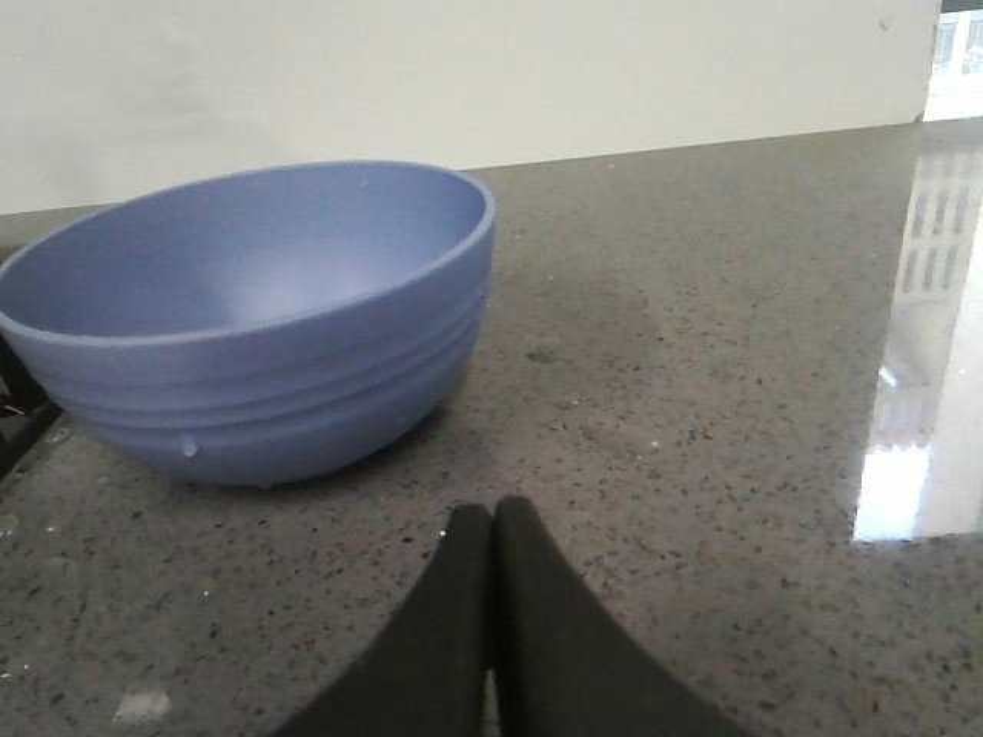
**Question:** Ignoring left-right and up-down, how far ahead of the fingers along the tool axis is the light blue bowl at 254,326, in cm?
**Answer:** 6.4 centimeters

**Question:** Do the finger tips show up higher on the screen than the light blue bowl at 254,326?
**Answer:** no

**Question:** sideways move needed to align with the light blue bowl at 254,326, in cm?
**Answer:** left 5.5 centimeters

